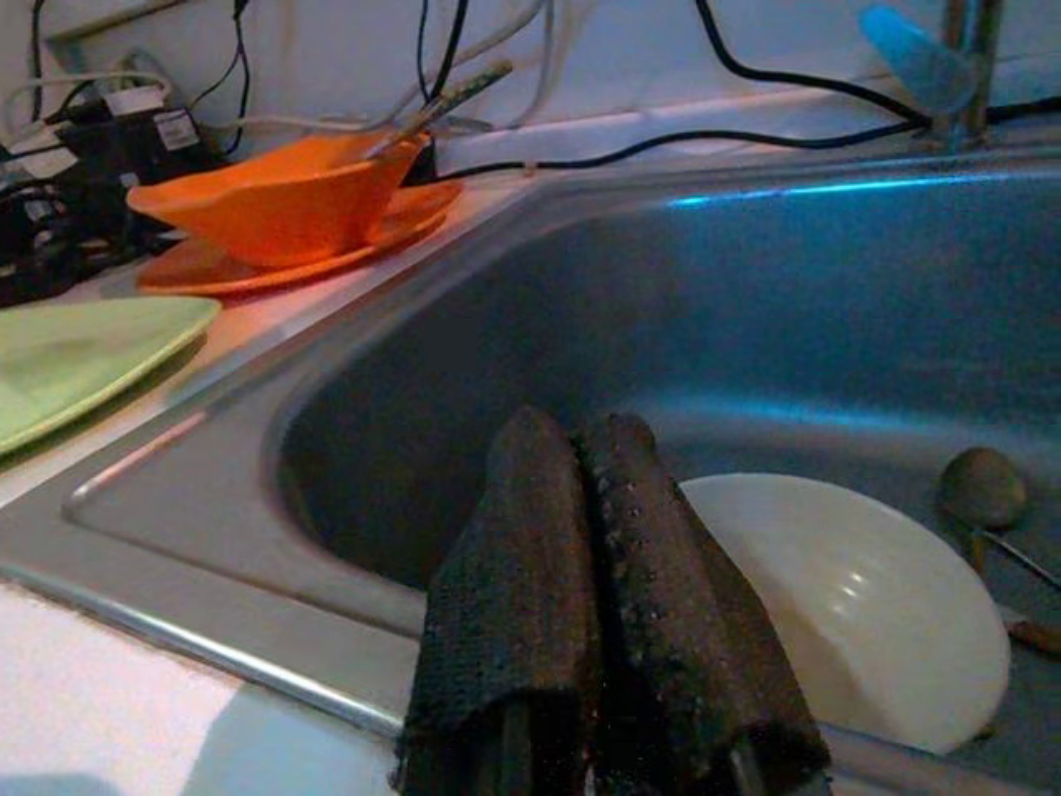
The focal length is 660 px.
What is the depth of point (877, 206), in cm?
35.2
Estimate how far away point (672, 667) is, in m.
0.06
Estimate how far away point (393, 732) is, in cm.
11.5
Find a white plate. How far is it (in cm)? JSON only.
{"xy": [856, 597], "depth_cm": 29.7}
